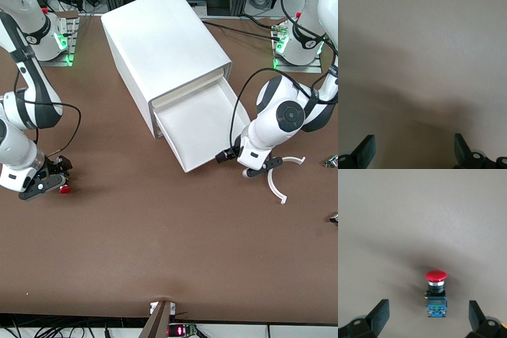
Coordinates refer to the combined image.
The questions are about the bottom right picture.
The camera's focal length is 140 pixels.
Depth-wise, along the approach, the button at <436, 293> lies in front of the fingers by 75 mm.
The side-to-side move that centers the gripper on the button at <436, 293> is 7 mm right.
